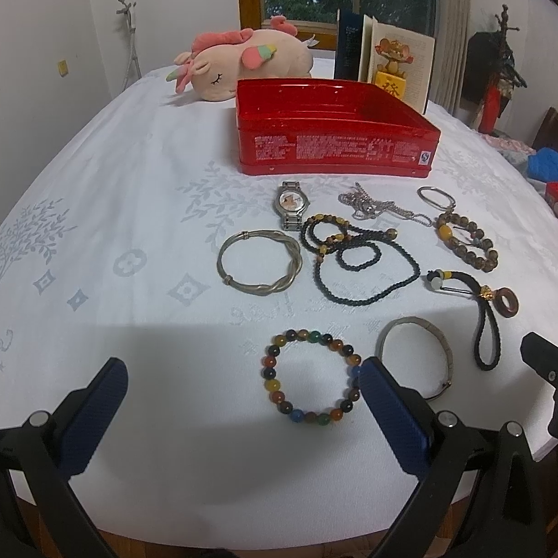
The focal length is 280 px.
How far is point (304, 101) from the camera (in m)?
0.412
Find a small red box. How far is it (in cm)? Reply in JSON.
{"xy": [294, 124], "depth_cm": 24.9}
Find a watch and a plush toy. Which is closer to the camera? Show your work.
Watch: at (292, 202), depth ≈ 25.2 cm
Plush toy: at (220, 58), depth ≈ 40.6 cm
Depths: 25.2 < 40.6
Closer to the camera: watch
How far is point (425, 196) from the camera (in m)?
0.263
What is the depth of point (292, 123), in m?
0.247
